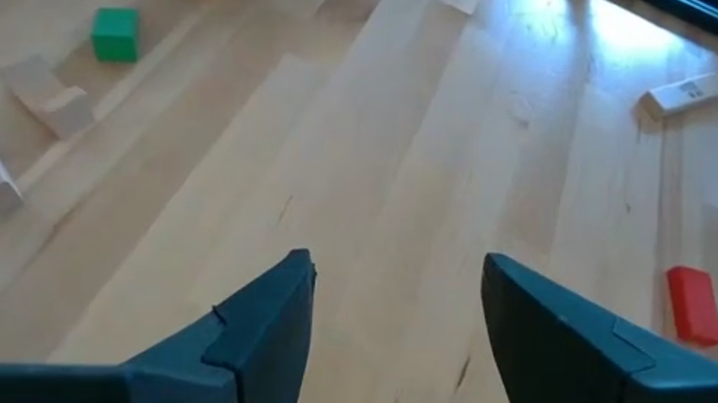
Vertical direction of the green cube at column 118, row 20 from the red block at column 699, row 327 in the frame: up
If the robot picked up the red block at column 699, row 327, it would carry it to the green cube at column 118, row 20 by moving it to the left in the frame.
